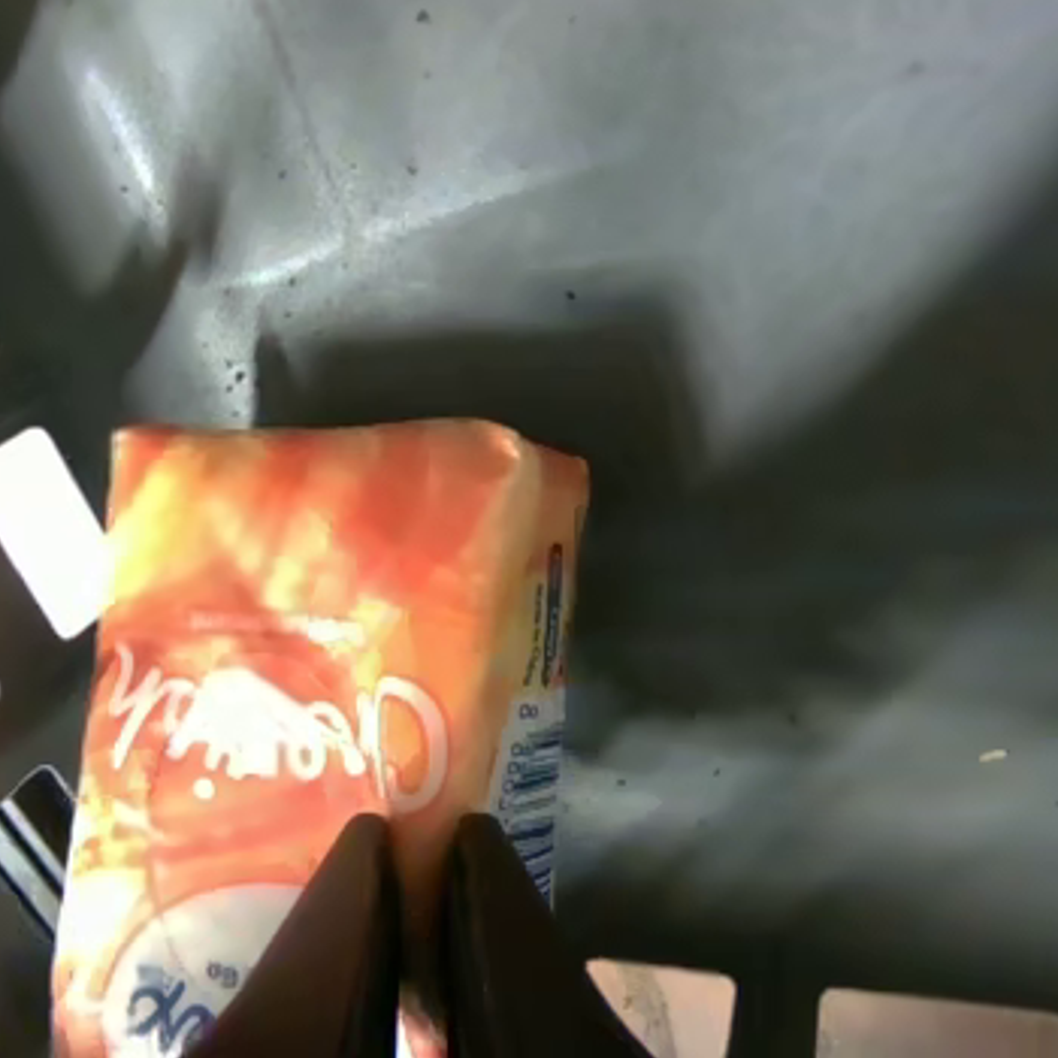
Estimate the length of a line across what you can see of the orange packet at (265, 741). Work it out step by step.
Real span ~ 4.7 cm
Edge pixels: (89, 724), (555, 769)
Apparent span = sqrt((555 - 89)**2 + (769 - 724)**2) = 468 px
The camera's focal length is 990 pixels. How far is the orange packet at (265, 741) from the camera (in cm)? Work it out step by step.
Distance = focal length * real span / apparent span = 990 * 4.7 / 468 = 9.9 cm
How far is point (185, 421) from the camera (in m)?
0.133
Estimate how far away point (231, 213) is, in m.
0.116
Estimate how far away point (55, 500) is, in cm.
12.5
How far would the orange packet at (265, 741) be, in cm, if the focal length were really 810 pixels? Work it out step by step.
Distance = focal length * real span / apparent span = 810 * 4.7 / 468 = 8.1 cm
